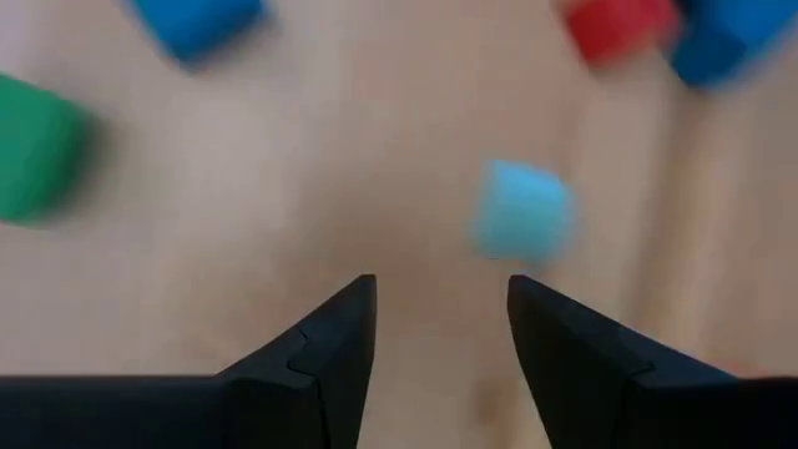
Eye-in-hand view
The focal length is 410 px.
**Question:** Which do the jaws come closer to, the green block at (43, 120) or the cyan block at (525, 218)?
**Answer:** Go with the cyan block.

